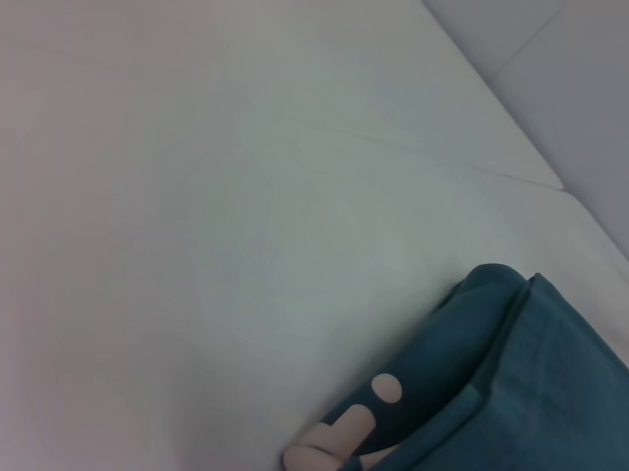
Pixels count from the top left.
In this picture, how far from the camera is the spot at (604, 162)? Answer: The z-distance from the camera to the spot at (604, 162) is 74.8 cm.
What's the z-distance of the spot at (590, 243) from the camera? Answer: The spot at (590, 243) lies at roughly 67.0 cm from the camera.
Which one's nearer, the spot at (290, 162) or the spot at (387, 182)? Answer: From the camera's viewpoint, the closer of the spot at (290, 162) and the spot at (387, 182) is the spot at (290, 162).
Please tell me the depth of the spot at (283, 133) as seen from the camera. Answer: The spot at (283, 133) lies at roughly 38.2 cm from the camera.
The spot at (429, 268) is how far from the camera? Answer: The spot at (429, 268) has a depth from the camera of 39.1 cm.
